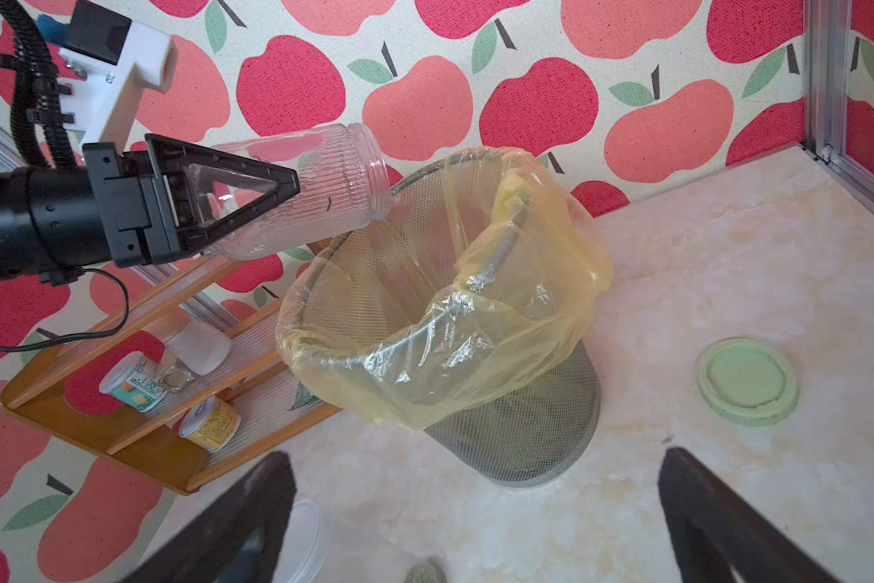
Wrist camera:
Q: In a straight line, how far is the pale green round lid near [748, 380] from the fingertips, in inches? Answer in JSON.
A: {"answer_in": 15.5}
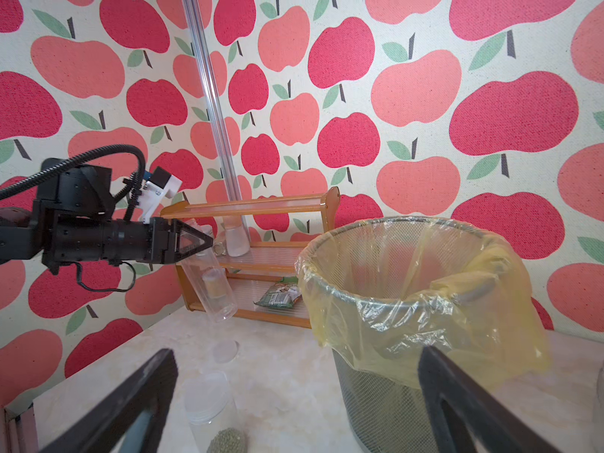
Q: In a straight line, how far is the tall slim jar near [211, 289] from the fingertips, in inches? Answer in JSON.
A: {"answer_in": 15.1}
